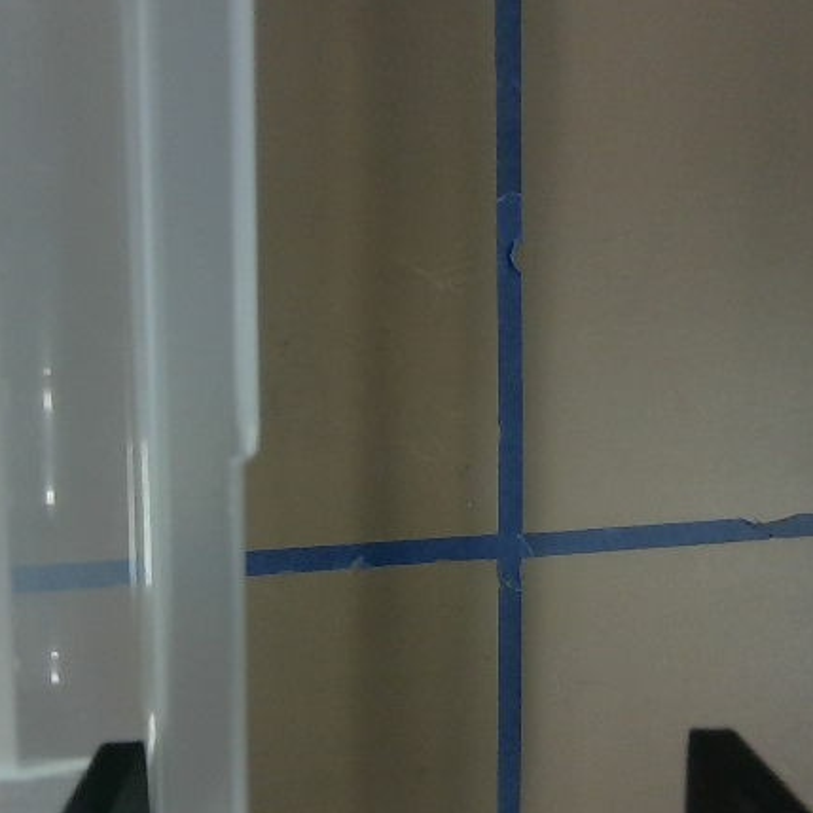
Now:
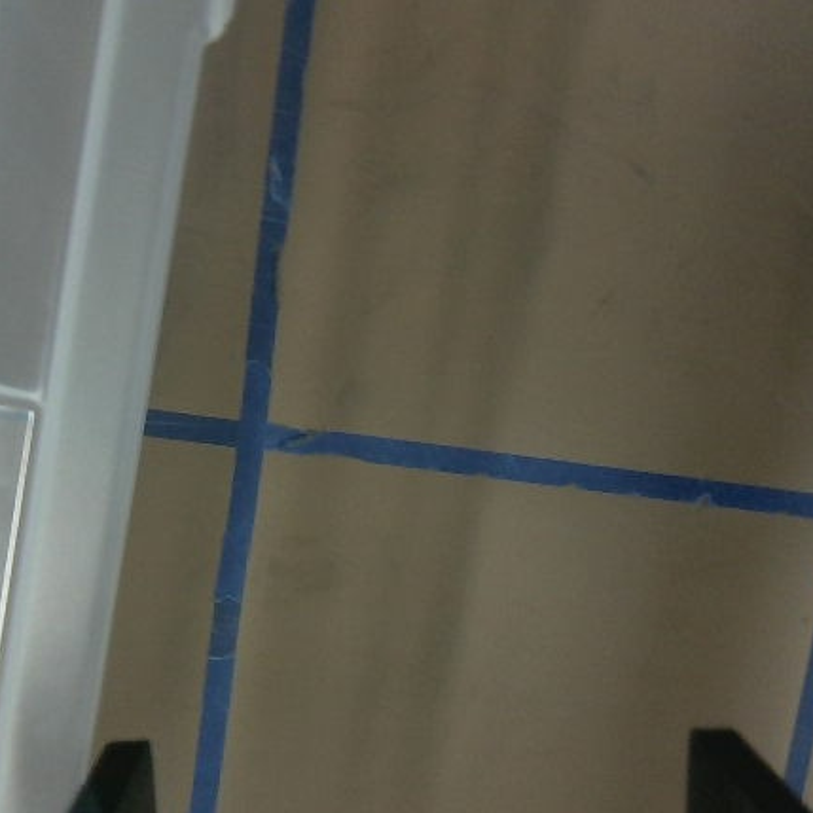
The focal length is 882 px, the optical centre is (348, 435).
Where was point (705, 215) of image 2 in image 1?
[299, 288]
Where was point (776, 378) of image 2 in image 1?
[406, 433]
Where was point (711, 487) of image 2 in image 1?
[363, 550]
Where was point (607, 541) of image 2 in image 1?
[268, 620]
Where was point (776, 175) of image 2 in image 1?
[363, 236]
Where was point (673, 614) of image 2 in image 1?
[351, 677]
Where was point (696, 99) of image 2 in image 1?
[264, 176]
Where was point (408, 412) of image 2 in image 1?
[32, 536]
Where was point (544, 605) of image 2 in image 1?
[218, 693]
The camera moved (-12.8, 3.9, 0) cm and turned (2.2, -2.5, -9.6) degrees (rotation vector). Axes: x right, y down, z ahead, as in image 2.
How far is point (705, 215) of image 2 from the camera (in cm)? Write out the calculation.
Same point in image 1: (299, 288)
Lens distortion: small
Without the rotation = (299, 288) rotated by (-2.2, 2.5, 9.6) degrees = (360, 320)
Disparity in x = 360 - 705 = -345 px
Pixels from centre = 360 - 348 = 12 px
Depth = (focal length * move right - pixels from centre * move ahead) / disparity = (882 * (-12.8) - 12 * 0) / (-345) = (-11289.6 - 0) / (-345) = -11289.6 / (-345) = 32.7 cm
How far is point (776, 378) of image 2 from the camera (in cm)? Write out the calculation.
Same point in image 1: (406, 433)
Lens distortion: small
Without the rotation = (406, 433) rotated by (-2.2, 2.5, 9.6) degrees = (441, 480)
Disparity in x = 441 - 776 = -335 px
Pixels from centre = 441 - 348 = 93 px
Depth = (focal length * move right - pixels from centre * move ahead) / disparity = (882 * (-12.8) - 93 * 0) / (-335) = (-11289.6 - 0) / (-335) = -11289.6 / (-335) = 33.7 cm
